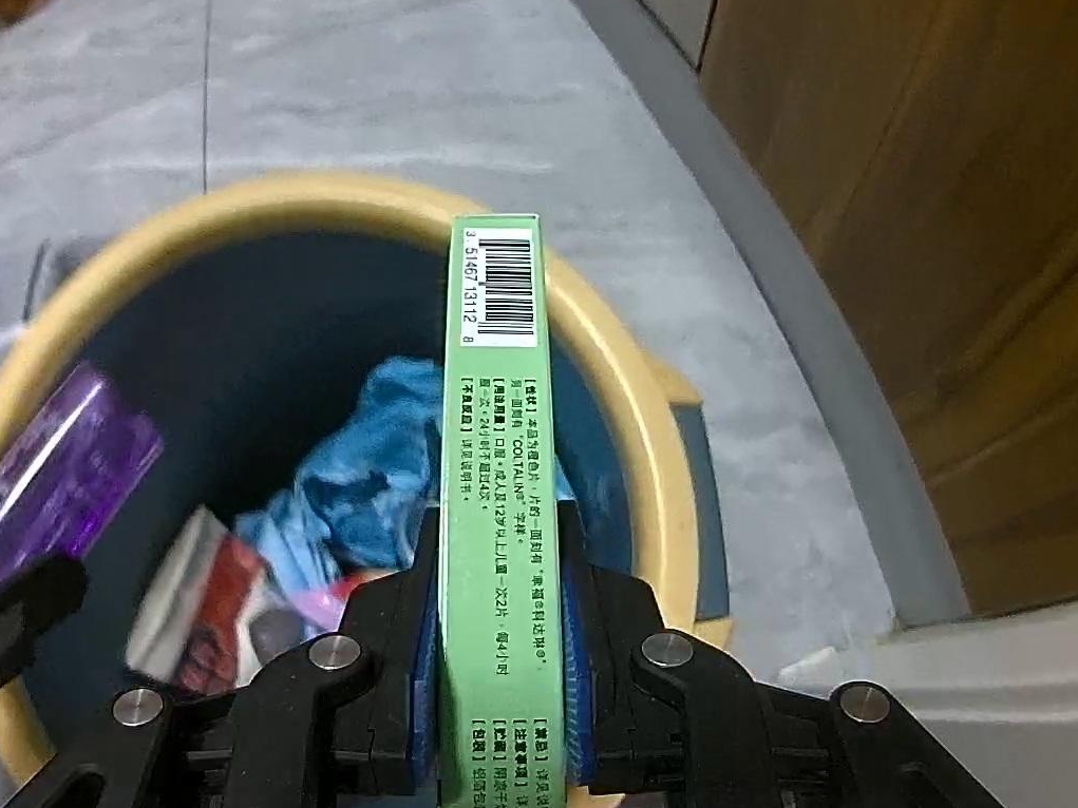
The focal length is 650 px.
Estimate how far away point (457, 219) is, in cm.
13.2
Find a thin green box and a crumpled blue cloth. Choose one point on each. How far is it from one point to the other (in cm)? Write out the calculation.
Thin green box: pixel (496, 570), depth ~ 9.5 cm
Crumpled blue cloth: pixel (376, 473), depth ~ 30.9 cm
Offset across the image ~ 6.5 cm
Depth offset = 30.9 - 9.5 = 21.4 cm
Straight-line distance = sqrt(offset across the image**2 + depth offset**2) = sqrt(6.5**2 + 21.4**2) = 22.4 cm
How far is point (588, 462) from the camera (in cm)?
22.4
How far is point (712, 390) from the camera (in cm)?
47.8
